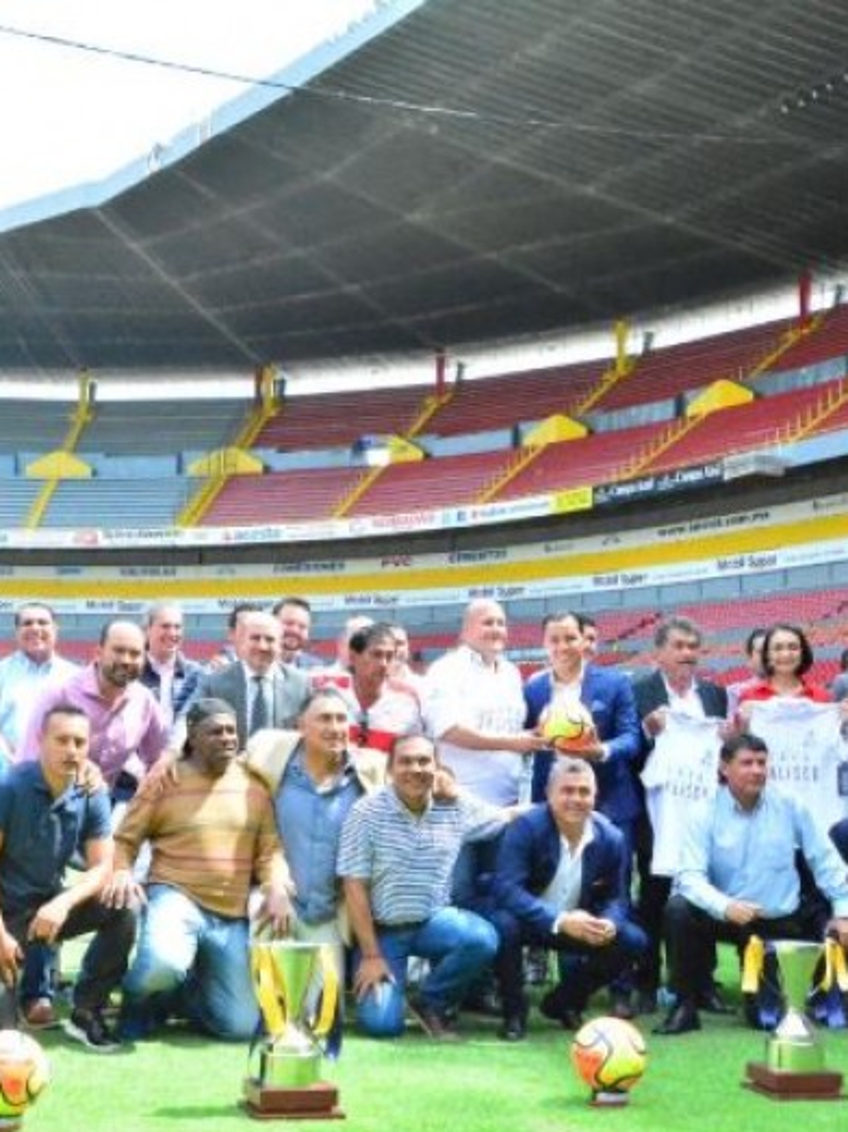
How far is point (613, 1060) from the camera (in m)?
4.977
